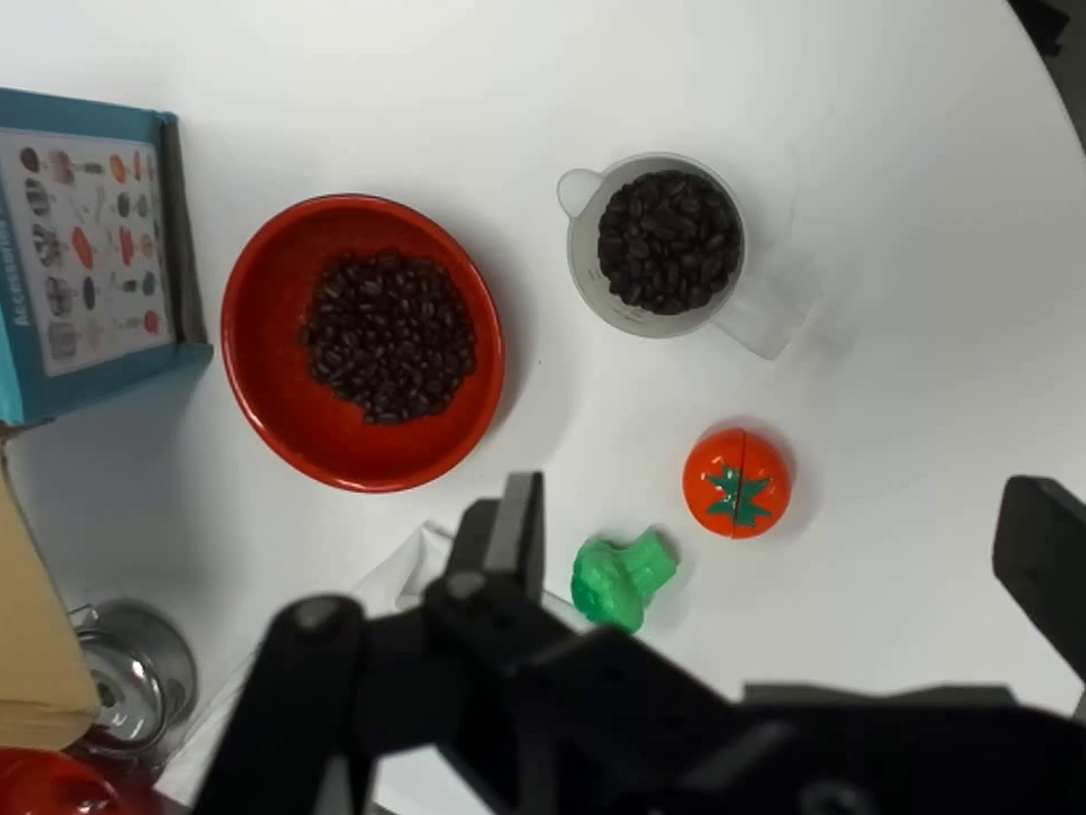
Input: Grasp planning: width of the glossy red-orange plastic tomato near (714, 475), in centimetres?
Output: roughly 5.8 centimetres
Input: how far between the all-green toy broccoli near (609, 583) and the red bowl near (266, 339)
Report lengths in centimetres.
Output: ~24.4 centimetres
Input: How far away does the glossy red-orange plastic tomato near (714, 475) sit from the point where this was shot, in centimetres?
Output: That's 43.9 centimetres.
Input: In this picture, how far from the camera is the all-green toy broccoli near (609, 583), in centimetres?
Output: Looks like 46.0 centimetres.
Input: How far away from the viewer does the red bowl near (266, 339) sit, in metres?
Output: About 0.483 metres.
